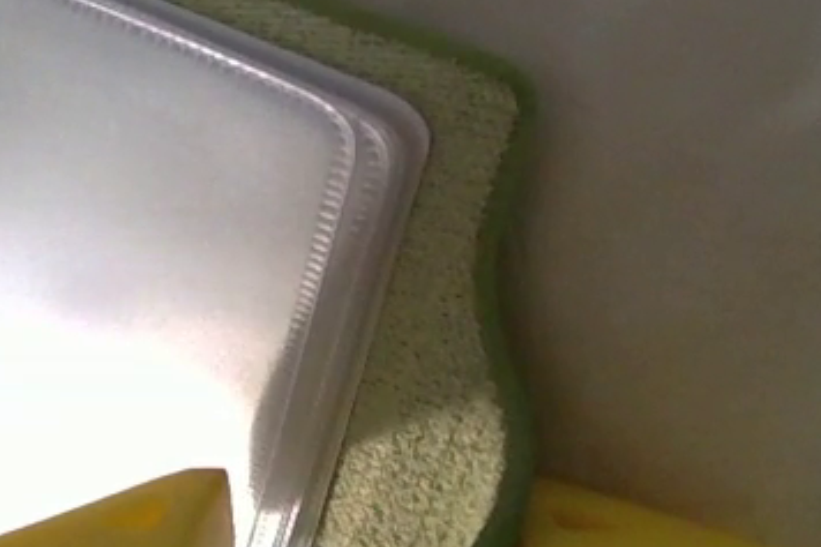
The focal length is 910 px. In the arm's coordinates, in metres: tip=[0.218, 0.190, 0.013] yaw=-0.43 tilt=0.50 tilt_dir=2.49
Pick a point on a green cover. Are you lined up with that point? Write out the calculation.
Green cover: at (418, 531)
Where the gripper would land: (365, 509)
Offset right in the image ≈ 0.007 m
Offset up in the image ≈ 0.000 m
Image right, in the arm's axes = (cos(yaw), sin(yaw)) = (cos(-0.43), sin(-0.43)) = (0.909, -0.417)
Image up, in the arm's axes = (-sin(yaw), cos(yaw)) = (0.417, 0.909)
Move = offset right × image right + offset up × image up = 0.007 × (0.909, -0.417) + 0.000 × (0.417, 0.909) = (0.006, -0.003) m
New position = tip + move = (0.218, 0.190) + (0.006, -0.003) = (0.224, 0.187) m
Distance to move = √(0.006² + (-0.003)²) = 0.007 m
Lined up (within 0.02 m)? 0.007 < 0.02, so yes
